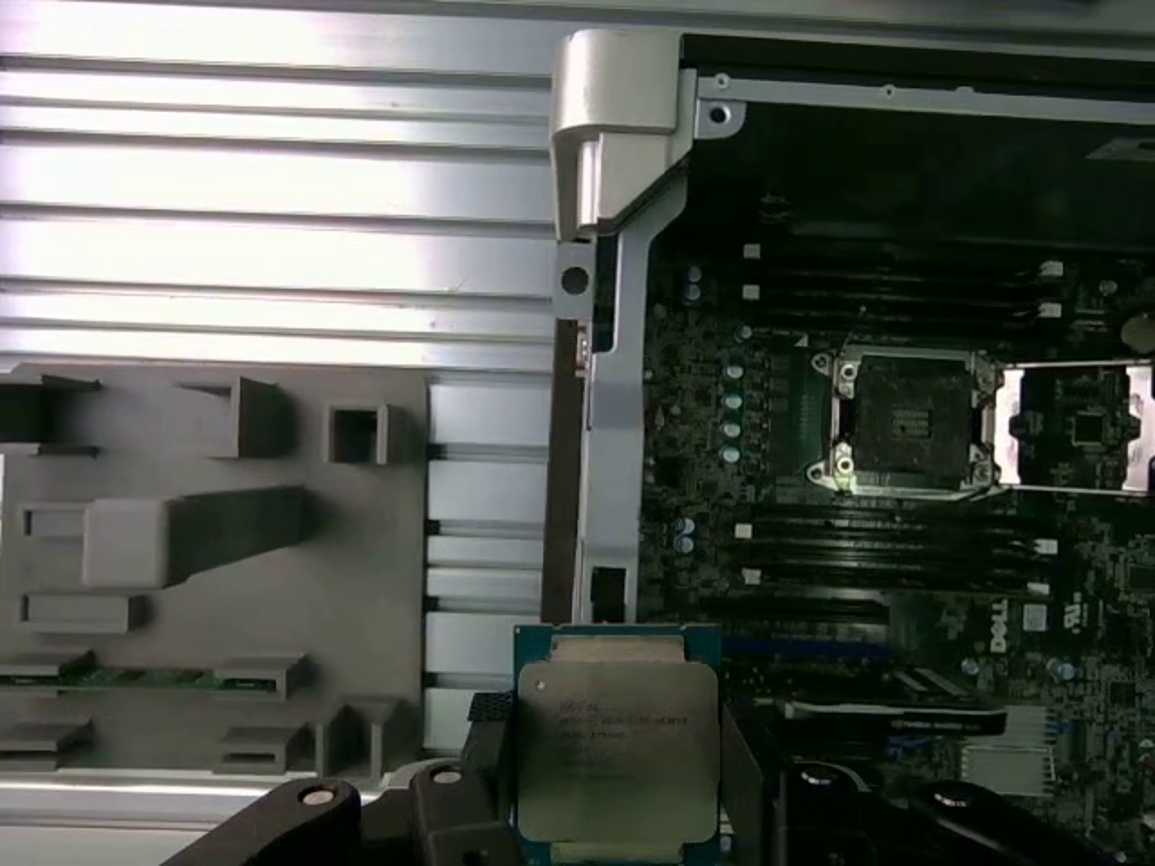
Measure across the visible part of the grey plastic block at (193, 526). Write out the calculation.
Real size ≈ 2.8 cm
Edge pixels: (191, 495), (197, 572)
Apparent size = √((197 − 191)² + (572 − 495)²) = 77 px
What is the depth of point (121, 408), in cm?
37.0
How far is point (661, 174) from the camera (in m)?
0.212
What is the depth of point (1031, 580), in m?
0.353
